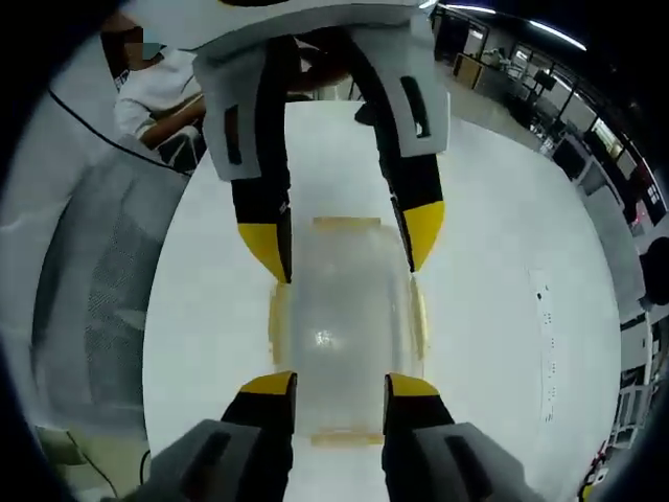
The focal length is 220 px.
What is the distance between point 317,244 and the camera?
0.265m

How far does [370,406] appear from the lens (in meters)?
0.191

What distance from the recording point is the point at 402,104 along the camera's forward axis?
0.203 feet

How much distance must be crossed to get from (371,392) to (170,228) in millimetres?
362

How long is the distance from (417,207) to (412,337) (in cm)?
17.4

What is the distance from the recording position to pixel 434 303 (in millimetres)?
236

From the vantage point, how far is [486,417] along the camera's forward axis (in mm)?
175

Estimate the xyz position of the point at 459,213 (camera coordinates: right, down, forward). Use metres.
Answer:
(0.189, -0.080, 0.293)

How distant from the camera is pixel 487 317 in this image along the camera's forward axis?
0.228 m

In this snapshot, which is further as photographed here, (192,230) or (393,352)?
(192,230)

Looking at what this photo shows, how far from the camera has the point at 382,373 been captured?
0.673 ft

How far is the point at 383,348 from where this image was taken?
8.52 inches

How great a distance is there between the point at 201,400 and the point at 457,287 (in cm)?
33.7

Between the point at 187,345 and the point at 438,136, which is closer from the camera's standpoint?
the point at 438,136

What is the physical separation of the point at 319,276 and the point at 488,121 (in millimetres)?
3124

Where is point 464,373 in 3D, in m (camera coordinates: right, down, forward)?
(0.149, 0.124, 0.201)

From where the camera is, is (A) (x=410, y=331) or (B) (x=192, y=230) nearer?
(A) (x=410, y=331)

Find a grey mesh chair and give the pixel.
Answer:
[94,282]
